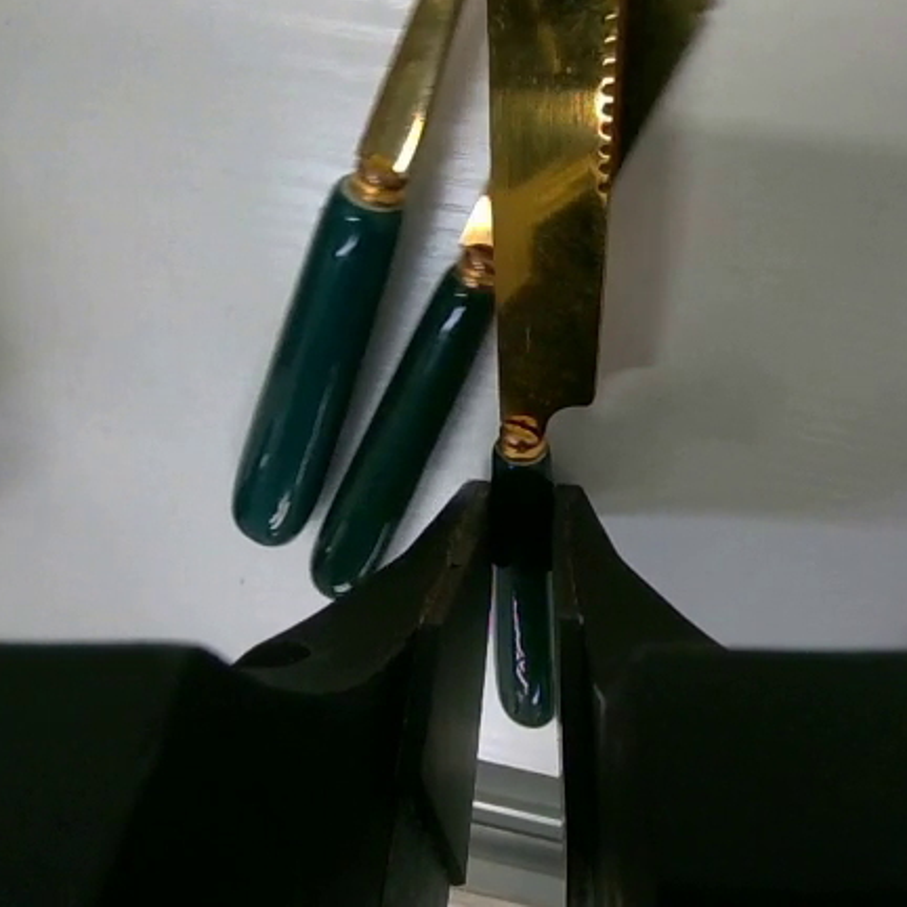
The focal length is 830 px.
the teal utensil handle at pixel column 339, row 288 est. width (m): 0.014
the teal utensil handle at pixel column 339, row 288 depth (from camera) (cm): 12.3
